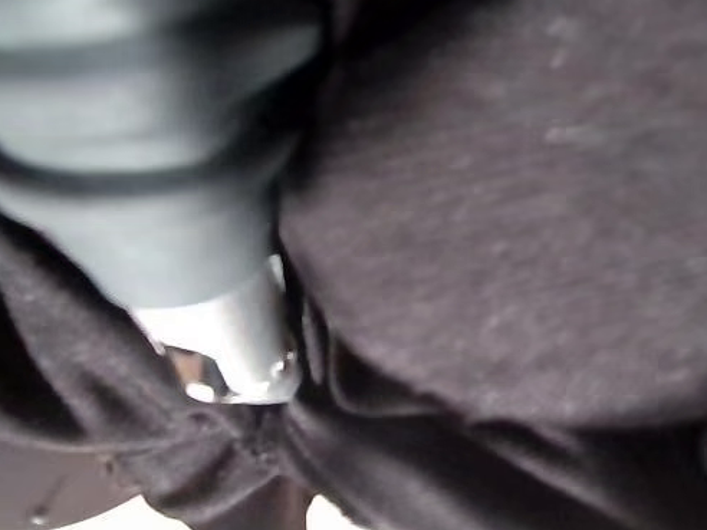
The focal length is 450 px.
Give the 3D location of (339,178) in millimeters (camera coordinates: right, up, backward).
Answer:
(-2, 14, -72)

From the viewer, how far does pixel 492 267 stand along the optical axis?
73 mm

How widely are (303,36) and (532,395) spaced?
0.226 feet

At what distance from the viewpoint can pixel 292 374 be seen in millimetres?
88

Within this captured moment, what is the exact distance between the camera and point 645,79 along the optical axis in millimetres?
60

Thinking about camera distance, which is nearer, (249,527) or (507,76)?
(507,76)

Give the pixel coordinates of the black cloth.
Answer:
(569, 178)

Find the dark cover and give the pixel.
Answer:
[541,177]

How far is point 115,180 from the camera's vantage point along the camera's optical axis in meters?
0.062

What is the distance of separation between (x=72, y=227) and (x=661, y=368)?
9.4cm

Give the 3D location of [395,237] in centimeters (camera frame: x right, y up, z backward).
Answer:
(0.7, 0.4, -7.4)

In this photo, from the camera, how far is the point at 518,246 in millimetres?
71

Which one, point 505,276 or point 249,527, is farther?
point 249,527

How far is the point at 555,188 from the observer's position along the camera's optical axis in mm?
68

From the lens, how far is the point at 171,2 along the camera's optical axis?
4.9 centimetres

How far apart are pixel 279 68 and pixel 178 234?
28mm

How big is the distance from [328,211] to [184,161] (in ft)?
0.077

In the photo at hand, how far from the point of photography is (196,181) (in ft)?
0.205

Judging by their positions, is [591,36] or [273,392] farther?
[273,392]
